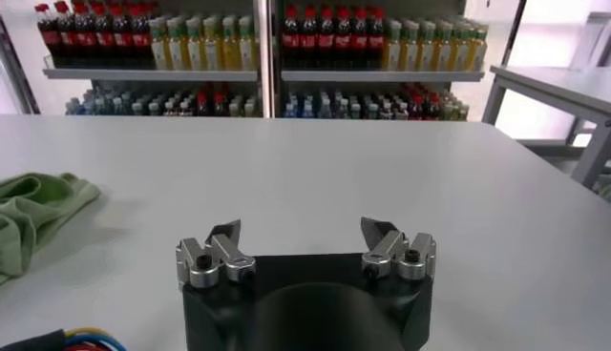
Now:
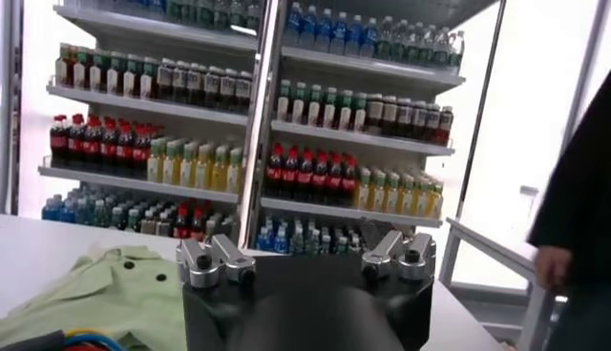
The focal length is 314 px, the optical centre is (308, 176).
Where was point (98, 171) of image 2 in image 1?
[104, 66]
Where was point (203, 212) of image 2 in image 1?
[223, 96]
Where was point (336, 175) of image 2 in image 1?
[362, 33]
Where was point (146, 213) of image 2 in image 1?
[166, 105]
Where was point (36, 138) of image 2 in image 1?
[28, 39]
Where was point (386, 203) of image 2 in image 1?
[420, 60]
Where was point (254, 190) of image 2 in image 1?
[272, 63]
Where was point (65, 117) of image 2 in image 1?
[47, 7]
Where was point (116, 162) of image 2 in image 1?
[120, 53]
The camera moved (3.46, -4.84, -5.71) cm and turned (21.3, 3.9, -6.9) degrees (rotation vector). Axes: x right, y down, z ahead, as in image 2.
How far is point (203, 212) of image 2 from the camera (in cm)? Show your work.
Same point in image 1: (223, 96)
Lens distortion: small
Without the rotation = (223, 96) rotated by (-21.3, -3.9, 6.9) degrees = (206, 203)
Disparity in y = 203 - 212 = -9 px, too small to triangulate
Depth by eye ≈ 147.6 cm
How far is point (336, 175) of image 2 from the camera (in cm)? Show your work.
Same point in image 1: (362, 33)
Lens distortion: small
Without the rotation = (362, 33) rotated by (-21.3, -3.9, 6.9) degrees = (345, 164)
Disparity in y = 164 - 175 = -11 px
Pixels from centre = 164 - 176 = -12 px
Depth = (focal length · move down - pixels from centre · move ahead) / disparity = (314 · (-4.84) - (-12) · (-5.71)) / (-11) = (-1519.76 - 68.52) / (-11) = -1588.28 / (-11) = 144.4 cm
